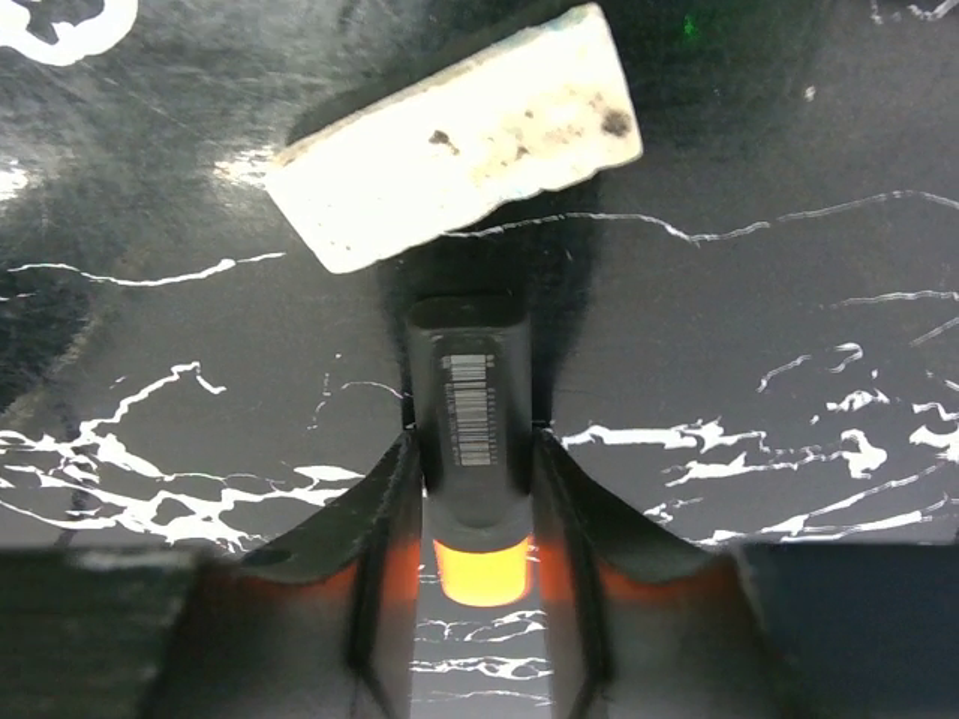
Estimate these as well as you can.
The small beige block at x=531, y=116 measures 21 mm across.
Along its longest axis, the small beige block at x=531, y=116 measures 54 mm.
The camera depth at the orange-capped dark tube at x=474, y=577 is 152 mm.
